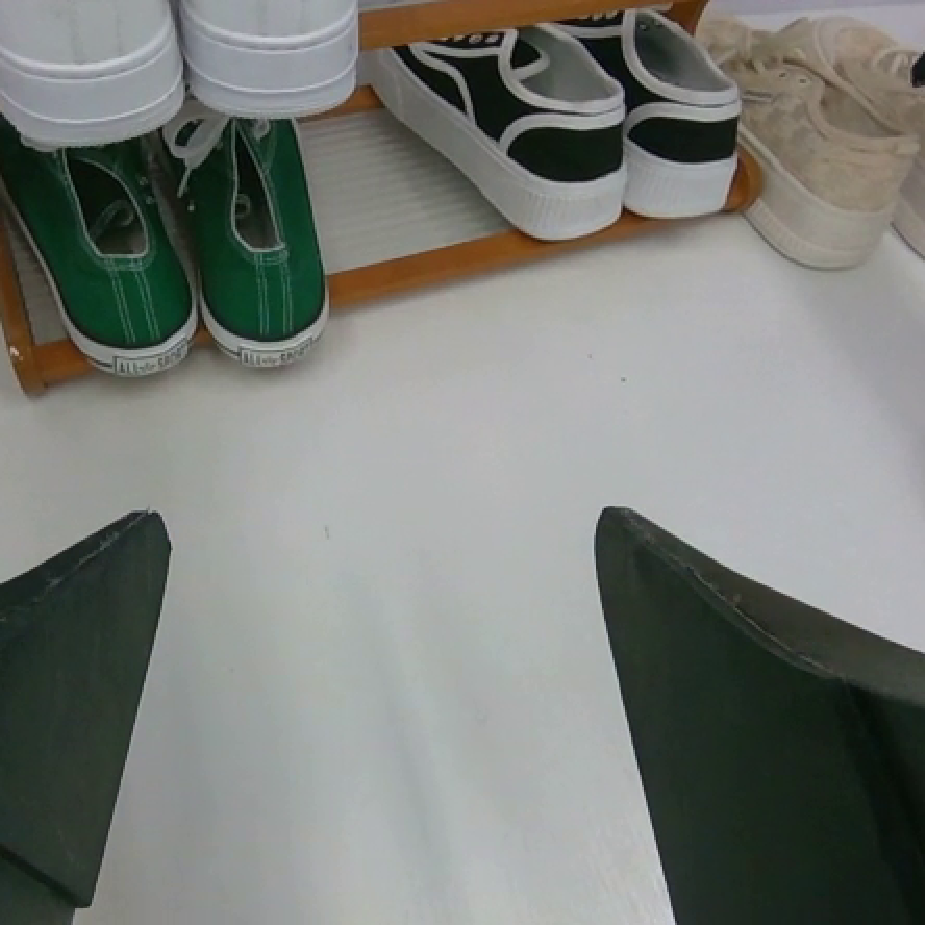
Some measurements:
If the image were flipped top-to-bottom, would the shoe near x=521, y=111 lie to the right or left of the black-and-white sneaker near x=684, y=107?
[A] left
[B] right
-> A
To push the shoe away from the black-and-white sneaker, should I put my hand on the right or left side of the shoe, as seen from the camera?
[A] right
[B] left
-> A
